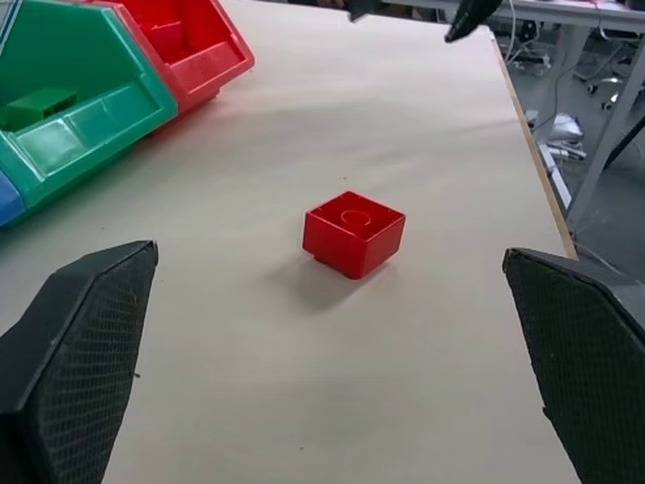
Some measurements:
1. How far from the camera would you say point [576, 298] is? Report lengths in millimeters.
Roughly 80 mm
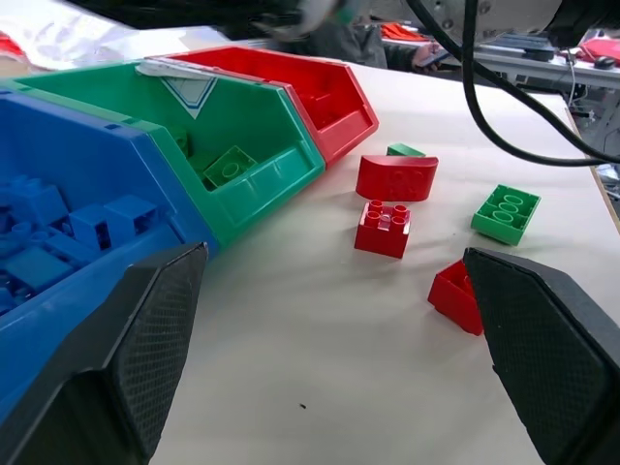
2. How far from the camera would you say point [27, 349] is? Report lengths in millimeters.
Roughly 124 mm
